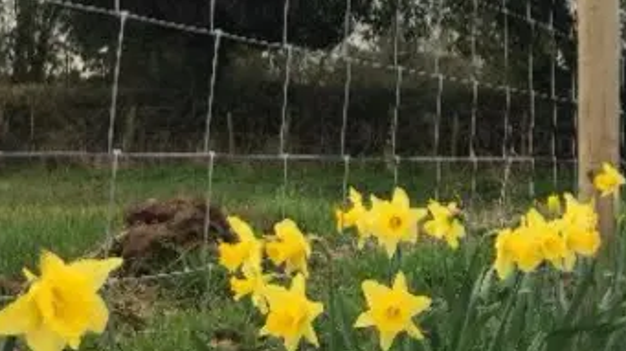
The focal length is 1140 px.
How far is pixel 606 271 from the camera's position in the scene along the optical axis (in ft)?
11.6

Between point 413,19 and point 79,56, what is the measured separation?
179cm

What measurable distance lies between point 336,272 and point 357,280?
0.13 m

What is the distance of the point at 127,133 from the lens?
6.47 m

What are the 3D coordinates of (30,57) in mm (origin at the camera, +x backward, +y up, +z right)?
(-4964, 497, -1197)

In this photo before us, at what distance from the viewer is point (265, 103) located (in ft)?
22.4

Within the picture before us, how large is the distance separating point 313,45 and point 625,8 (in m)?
4.69

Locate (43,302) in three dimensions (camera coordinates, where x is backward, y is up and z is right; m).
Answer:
(-1.13, -0.12, -0.26)

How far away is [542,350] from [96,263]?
164 centimetres

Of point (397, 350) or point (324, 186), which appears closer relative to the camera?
point (397, 350)

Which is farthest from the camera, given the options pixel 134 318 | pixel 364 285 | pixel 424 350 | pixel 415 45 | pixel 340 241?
pixel 415 45

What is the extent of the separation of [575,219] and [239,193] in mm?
3707

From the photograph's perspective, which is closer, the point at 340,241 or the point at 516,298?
the point at 516,298

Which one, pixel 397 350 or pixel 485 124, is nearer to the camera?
pixel 397 350

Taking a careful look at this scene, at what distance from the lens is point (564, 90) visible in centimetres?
1026

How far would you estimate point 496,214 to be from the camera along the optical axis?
5812 mm

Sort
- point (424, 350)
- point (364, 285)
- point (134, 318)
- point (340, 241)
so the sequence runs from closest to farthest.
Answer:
point (364, 285) < point (424, 350) < point (134, 318) < point (340, 241)

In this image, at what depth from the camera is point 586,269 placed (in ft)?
9.40

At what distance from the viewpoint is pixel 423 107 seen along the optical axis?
7.47 m

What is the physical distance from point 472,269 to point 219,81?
172 inches

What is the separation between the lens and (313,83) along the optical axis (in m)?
6.94

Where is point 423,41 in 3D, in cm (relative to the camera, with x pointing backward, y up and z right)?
(-611, 72, 59)

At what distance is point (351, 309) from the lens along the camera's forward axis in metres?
2.72
